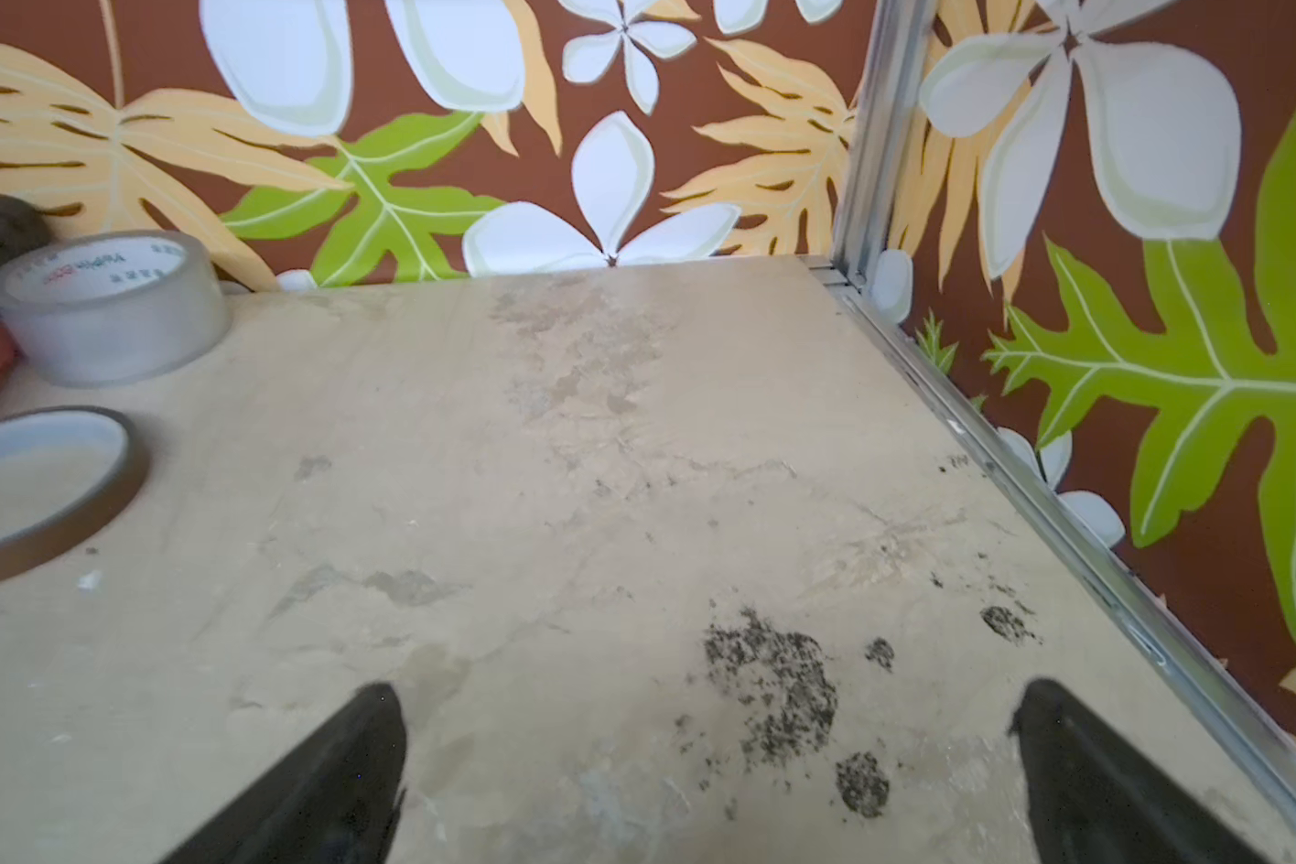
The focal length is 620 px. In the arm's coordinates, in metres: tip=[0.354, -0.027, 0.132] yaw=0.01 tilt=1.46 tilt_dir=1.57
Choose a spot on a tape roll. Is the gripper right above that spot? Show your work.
Tape roll: pixel (113, 306)
Where the gripper would land: below the image
Error right in the image ~ -0.305 m
Error up in the image ~ 0.242 m
Image right, in the arm's axes = (cos(yaw), sin(yaw)) = (cos(0.01), sin(0.01)) = (1.000, 0.010)
Image up, in the arm's axes = (-sin(yaw), cos(yaw)) = (-0.010, 1.000)
Move = error right * image right + error up * image up = -0.305 * (1.000, 0.010) + 0.242 * (-0.010, 1.000) = (-0.307, 0.239) m
Goal = tip + move = (0.354, -0.027) + (-0.307, 0.239) = (0.047, 0.212) m
Length of the move = sqrt((-0.307)**2 + 0.239**2) = 0.389 m
Lined up (within 0.02 m)? 0.389 >= 0.02, so no
